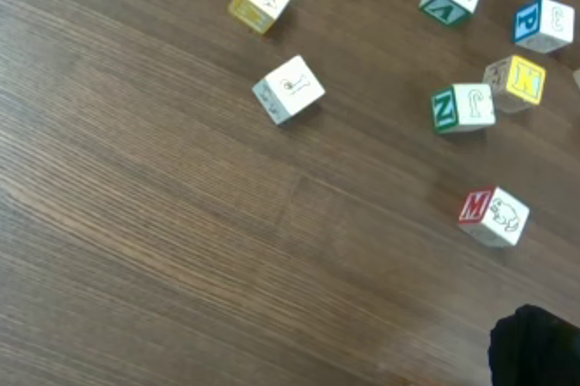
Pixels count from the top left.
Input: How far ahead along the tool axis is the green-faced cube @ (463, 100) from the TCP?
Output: 0.291 m
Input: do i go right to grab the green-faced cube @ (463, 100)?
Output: yes
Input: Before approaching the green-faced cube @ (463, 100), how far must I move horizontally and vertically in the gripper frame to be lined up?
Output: right: 0.157 m; down: 0.079 m
